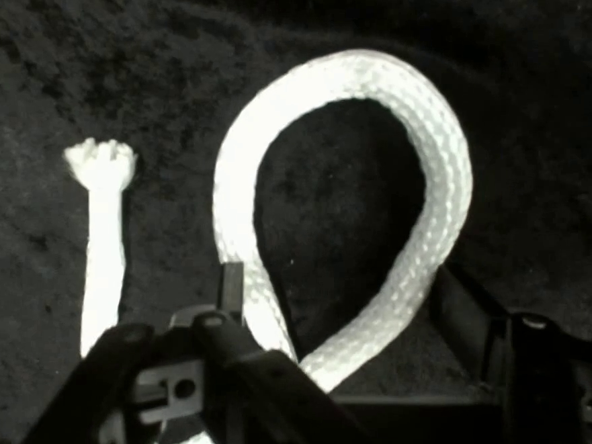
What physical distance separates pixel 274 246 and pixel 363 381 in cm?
6.6

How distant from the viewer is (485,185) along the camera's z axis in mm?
167

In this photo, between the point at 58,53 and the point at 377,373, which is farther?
the point at 377,373

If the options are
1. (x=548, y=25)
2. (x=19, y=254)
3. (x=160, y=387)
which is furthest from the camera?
(x=19, y=254)

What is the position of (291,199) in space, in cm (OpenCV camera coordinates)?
(-0.2, -0.8, 17.5)

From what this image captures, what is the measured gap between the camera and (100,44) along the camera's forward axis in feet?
0.531

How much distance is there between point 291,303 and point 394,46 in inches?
3.85

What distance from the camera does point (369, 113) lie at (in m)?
0.162

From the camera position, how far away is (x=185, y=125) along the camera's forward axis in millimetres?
169

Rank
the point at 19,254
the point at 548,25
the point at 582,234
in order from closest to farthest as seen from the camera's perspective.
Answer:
1. the point at 548,25
2. the point at 582,234
3. the point at 19,254

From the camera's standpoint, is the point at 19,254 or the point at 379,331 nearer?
the point at 379,331

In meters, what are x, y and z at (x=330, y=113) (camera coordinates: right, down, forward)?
(0.011, -0.036, 0.164)

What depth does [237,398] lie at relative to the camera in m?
0.098

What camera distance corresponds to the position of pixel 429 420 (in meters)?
0.093

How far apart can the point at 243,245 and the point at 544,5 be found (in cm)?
11.4

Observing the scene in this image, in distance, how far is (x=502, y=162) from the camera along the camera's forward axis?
16.4 cm

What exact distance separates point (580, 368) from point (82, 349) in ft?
0.568

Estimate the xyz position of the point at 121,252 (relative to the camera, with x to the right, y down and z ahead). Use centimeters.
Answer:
(-6.7, 1.2, 18.4)

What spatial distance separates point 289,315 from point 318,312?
1.1 centimetres

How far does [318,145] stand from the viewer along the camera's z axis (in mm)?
167

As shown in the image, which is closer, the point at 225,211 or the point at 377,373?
the point at 225,211

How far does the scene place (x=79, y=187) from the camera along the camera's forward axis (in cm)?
18.1

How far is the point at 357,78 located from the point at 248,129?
0.037m
